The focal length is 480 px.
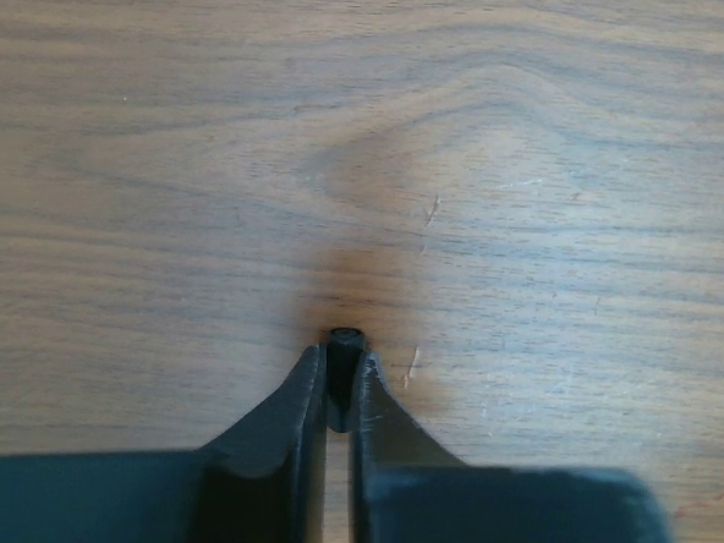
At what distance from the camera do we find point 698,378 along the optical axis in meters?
0.145

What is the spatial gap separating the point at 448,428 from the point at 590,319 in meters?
0.056

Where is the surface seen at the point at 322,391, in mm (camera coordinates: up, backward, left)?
(-27, -106, 9)

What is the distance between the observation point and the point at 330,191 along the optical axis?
0.139 metres

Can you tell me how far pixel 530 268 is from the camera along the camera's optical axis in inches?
5.54

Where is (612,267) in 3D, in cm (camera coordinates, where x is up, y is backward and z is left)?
(0.1, -14.0, -7.4)

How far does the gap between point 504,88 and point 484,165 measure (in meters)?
0.021

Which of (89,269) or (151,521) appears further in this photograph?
(89,269)

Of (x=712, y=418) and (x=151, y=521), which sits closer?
(x=151, y=521)

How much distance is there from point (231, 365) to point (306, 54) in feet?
0.311

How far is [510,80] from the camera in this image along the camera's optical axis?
0.429 ft

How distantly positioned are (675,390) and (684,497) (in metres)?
0.039

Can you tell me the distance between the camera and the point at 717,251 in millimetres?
138

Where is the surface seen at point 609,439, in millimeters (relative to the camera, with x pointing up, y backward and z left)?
(-54, -150, -80)

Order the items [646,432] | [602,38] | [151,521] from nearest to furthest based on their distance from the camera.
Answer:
[151,521] → [602,38] → [646,432]

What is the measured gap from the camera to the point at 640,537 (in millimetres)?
30

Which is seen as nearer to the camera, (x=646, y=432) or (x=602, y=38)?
(x=602, y=38)

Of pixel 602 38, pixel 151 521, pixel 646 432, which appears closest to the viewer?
pixel 151 521

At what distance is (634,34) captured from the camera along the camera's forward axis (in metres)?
0.127

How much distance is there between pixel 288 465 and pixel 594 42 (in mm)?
132

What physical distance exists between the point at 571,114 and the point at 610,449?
106 mm

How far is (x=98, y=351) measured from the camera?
0.497ft

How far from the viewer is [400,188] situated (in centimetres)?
13.8
